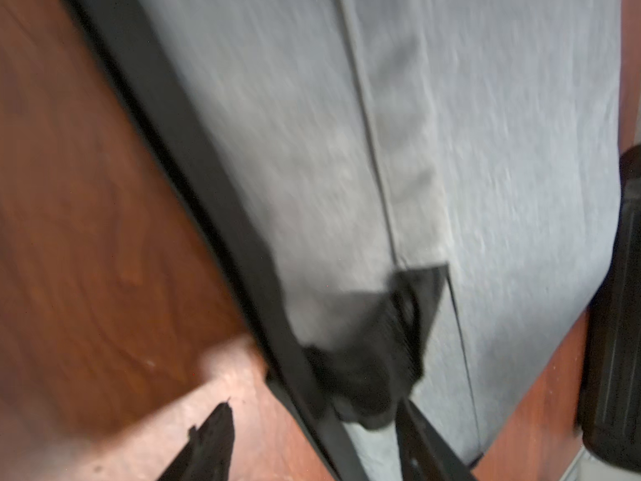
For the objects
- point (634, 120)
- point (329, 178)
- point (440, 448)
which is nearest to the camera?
point (440, 448)

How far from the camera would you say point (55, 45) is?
0.077 meters

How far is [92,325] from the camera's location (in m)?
0.087

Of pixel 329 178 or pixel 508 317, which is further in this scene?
pixel 508 317

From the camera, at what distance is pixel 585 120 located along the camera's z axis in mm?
210

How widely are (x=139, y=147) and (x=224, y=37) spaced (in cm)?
4.1

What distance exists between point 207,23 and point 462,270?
15.0 centimetres

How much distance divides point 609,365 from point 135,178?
481 mm

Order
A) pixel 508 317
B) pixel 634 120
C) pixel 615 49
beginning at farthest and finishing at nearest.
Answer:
pixel 634 120 > pixel 615 49 > pixel 508 317

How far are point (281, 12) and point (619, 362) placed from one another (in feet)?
1.506

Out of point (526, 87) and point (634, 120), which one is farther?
point (634, 120)

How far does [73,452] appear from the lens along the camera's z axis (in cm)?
8.8

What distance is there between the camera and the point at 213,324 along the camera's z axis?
0.347ft

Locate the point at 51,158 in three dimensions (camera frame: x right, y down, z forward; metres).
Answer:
(-0.076, -0.022, 0.079)

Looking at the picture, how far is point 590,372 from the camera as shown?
1.109ft

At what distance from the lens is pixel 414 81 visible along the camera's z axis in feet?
0.366

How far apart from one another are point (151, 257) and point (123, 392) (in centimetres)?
4.4

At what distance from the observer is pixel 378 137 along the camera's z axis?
108 mm

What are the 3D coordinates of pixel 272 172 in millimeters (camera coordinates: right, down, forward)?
(-17, -22, 98)

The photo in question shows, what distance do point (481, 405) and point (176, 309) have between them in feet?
0.708

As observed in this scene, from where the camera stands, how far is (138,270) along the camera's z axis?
9.2 cm

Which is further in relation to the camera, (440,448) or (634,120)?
(634,120)

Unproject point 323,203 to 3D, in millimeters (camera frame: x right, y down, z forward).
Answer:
(1, -13, 105)
